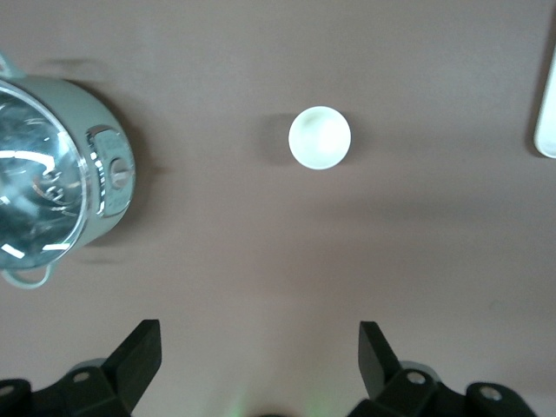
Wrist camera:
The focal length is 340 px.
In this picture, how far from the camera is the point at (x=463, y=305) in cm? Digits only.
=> 56.9
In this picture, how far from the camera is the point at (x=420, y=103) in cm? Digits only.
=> 48.1
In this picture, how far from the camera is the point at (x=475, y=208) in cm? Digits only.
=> 52.0
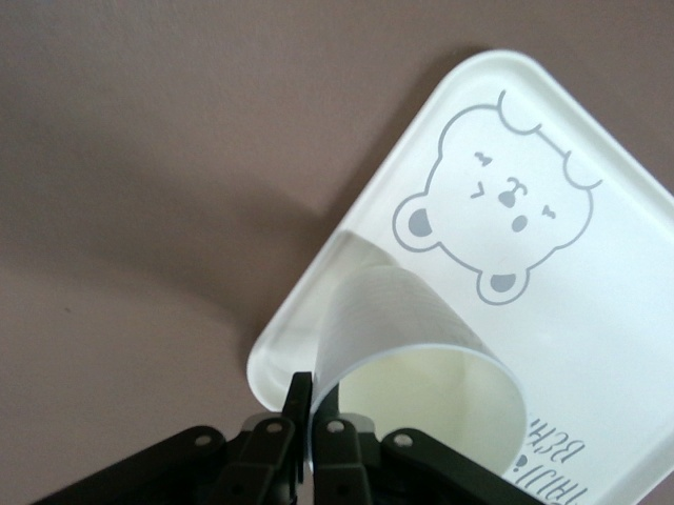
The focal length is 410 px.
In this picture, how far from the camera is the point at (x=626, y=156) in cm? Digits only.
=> 21.0
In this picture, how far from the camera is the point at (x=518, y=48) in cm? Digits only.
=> 19.4
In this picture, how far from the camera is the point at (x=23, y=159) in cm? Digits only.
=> 18.2
